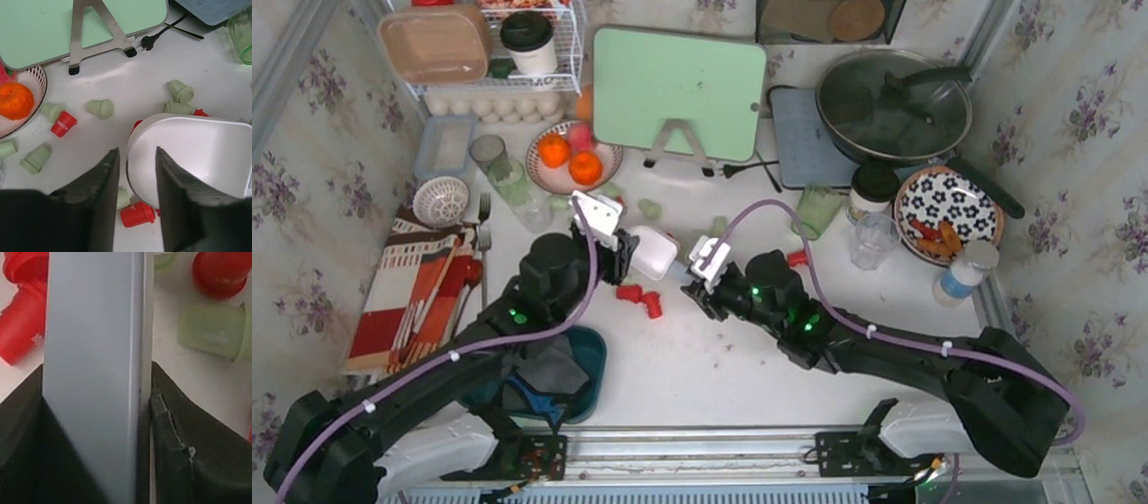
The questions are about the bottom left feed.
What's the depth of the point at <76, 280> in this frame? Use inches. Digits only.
4.5
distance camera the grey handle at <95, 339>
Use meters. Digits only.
0.112
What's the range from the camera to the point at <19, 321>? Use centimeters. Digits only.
25.9
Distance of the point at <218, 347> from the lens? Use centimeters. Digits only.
28.8
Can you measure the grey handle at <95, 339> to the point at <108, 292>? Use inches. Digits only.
0.4
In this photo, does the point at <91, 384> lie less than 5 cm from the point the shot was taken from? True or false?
False.
